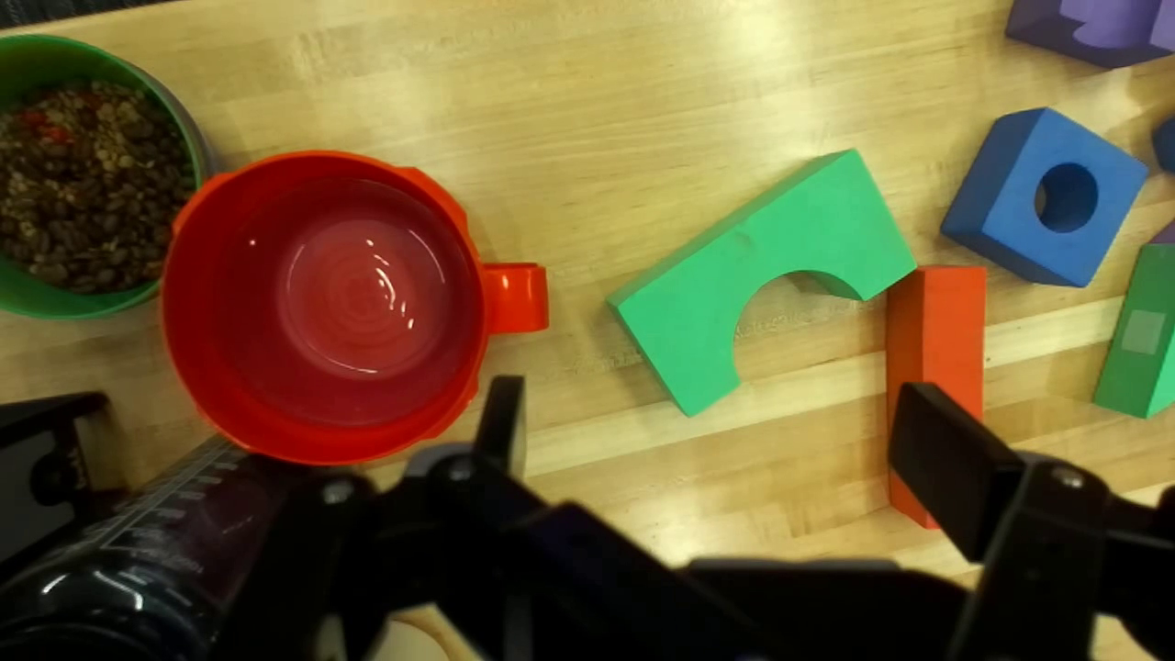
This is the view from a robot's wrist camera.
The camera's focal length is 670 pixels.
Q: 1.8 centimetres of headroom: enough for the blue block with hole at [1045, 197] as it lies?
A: No
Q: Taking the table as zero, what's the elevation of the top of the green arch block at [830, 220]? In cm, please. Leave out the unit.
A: 3.7
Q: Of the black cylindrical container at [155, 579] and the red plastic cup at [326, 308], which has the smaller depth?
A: black cylindrical container
